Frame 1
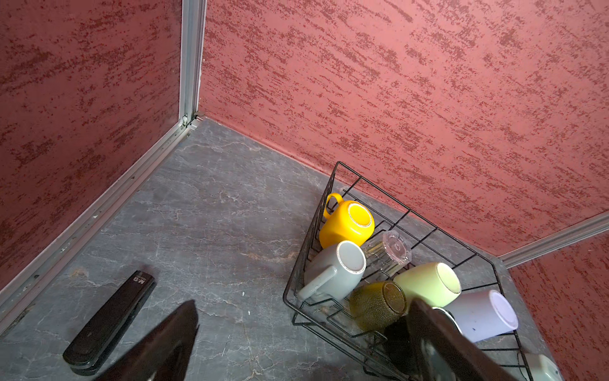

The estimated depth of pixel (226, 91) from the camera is 54.7 cm.
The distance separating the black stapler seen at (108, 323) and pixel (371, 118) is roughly 58.0 cm.
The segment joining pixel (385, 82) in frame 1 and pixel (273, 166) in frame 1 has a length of 32.4 cm.
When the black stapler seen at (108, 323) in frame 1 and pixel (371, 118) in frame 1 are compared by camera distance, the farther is pixel (371, 118) in frame 1.
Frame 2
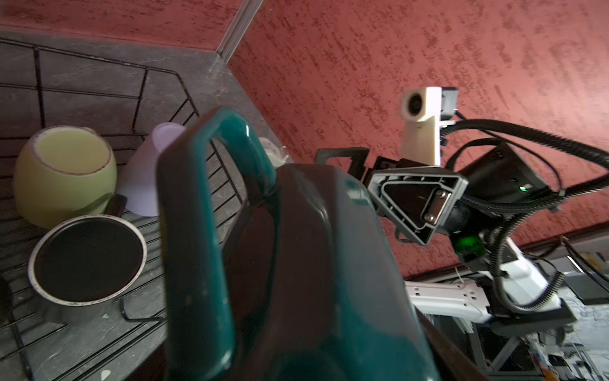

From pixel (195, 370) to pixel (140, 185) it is 31.6 cm.
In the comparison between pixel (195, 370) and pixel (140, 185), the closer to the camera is pixel (195, 370).
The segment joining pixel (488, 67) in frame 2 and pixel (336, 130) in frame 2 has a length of 39.2 cm.
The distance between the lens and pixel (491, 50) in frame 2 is 48.6 cm.
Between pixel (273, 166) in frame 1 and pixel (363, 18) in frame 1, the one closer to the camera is pixel (363, 18) in frame 1.
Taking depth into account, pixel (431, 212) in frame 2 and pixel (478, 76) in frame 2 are 52.1 cm apart.
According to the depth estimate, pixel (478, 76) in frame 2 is 51.1 cm from the camera.
